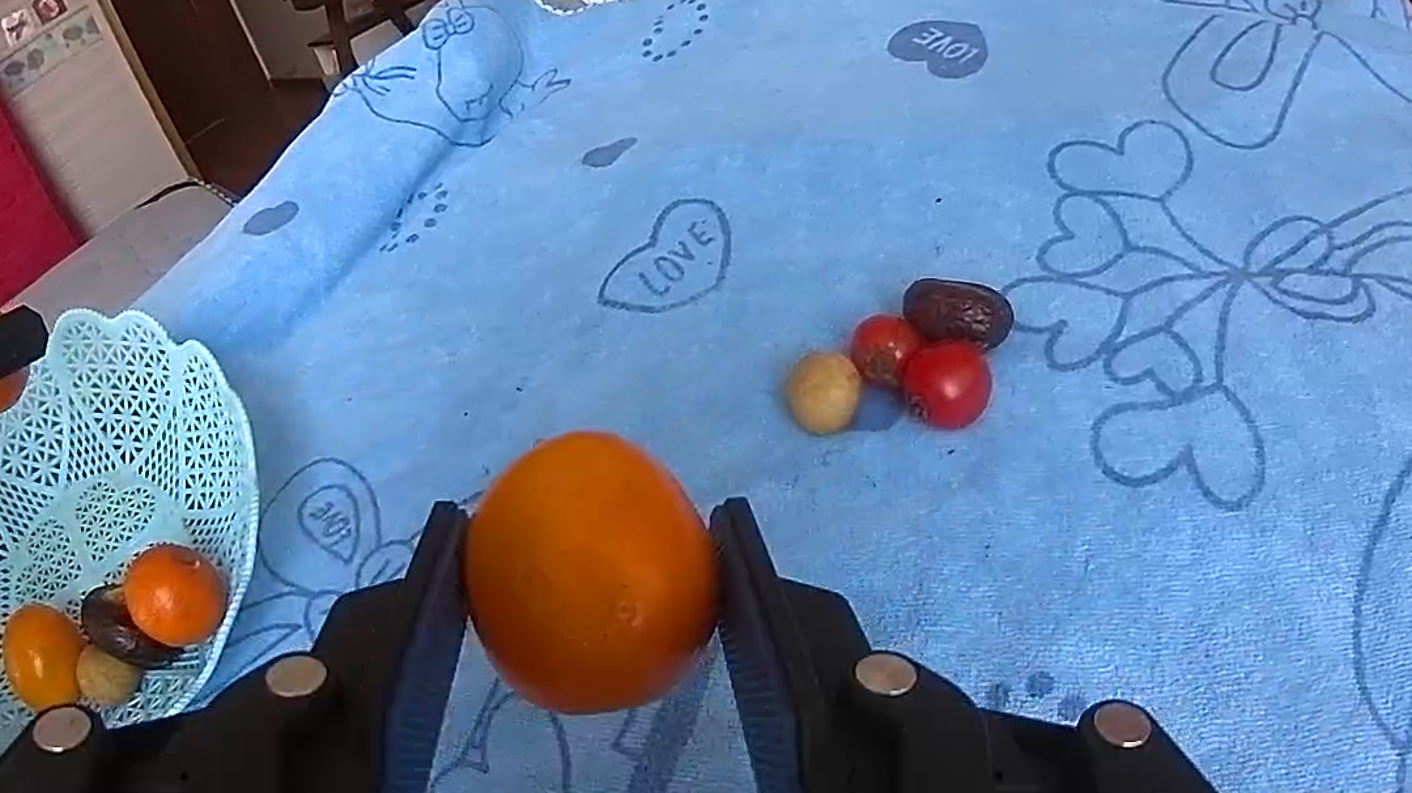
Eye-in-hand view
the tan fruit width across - 2.7 centimeters
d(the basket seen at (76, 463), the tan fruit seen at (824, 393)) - 33.9 centimeters
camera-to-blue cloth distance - 17.7 centimeters
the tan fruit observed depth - 25.6 centimeters
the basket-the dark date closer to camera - the dark date
